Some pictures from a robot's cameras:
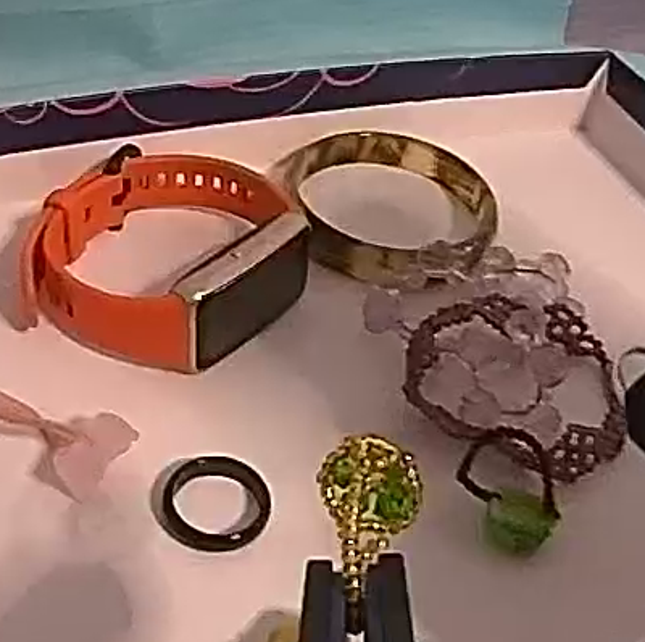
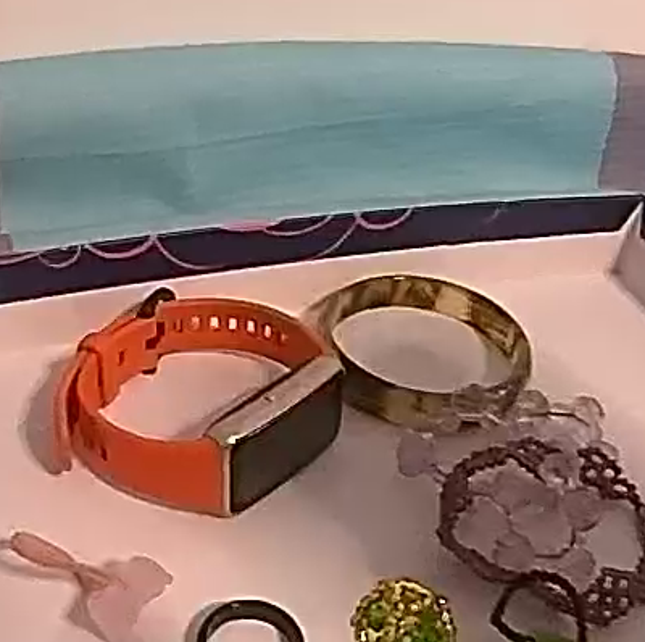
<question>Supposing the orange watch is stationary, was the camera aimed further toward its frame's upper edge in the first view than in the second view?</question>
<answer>no</answer>
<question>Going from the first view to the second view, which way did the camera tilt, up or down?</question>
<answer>up</answer>
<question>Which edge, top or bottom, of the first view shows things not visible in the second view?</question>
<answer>bottom</answer>
